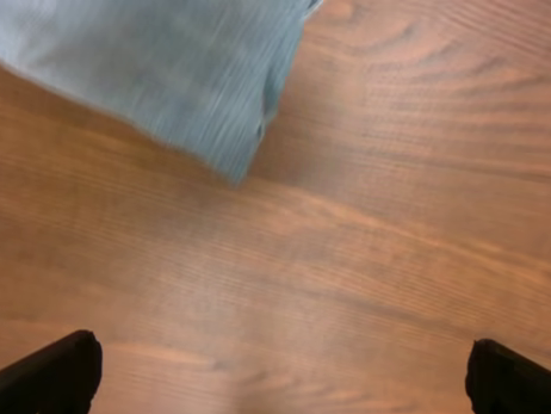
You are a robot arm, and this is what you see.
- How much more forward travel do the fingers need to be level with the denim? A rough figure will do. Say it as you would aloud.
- nineteen centimetres
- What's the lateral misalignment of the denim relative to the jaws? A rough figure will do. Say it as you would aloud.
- left: seven centimetres
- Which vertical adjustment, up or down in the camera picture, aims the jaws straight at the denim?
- up
